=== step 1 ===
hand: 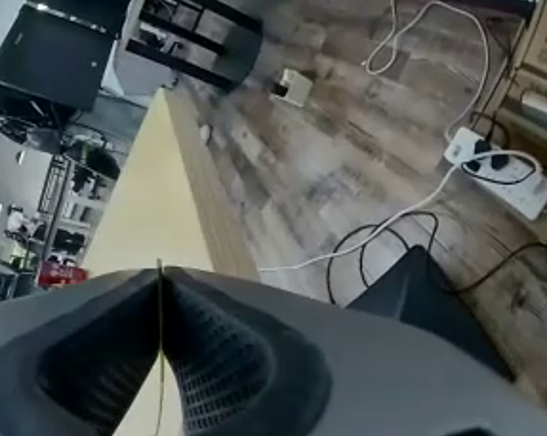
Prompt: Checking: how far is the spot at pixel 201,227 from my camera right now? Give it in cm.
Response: 18.3 centimetres.

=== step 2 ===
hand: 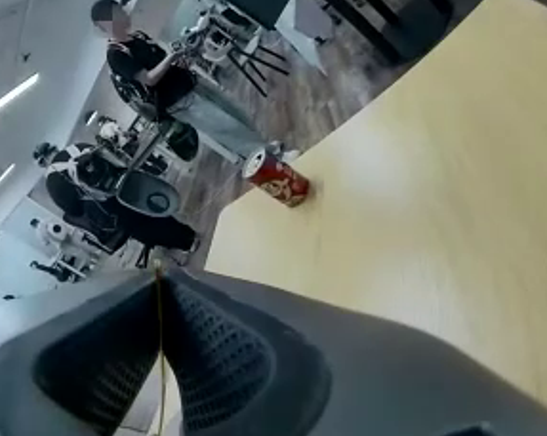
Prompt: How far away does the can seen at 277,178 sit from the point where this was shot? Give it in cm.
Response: 40.9 centimetres.

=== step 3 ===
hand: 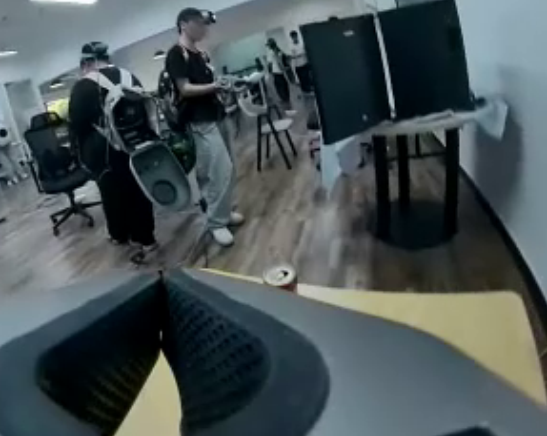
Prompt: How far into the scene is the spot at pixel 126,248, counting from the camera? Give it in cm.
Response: 207.2 centimetres.

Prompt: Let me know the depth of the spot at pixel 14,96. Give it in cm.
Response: 342.7 centimetres.

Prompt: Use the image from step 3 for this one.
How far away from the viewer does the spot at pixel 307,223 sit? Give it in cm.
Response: 214.4 centimetres.

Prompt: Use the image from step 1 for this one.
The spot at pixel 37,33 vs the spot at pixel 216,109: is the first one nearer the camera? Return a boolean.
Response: True

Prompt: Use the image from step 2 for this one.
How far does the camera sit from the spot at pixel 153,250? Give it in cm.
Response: 287.8 centimetres.

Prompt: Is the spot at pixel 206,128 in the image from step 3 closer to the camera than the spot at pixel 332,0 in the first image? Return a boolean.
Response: False

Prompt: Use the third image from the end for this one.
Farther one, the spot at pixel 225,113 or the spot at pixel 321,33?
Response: The spot at pixel 225,113.

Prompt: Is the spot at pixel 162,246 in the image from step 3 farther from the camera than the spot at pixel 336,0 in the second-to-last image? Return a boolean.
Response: True

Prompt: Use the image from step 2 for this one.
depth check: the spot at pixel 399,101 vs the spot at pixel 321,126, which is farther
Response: The spot at pixel 321,126.

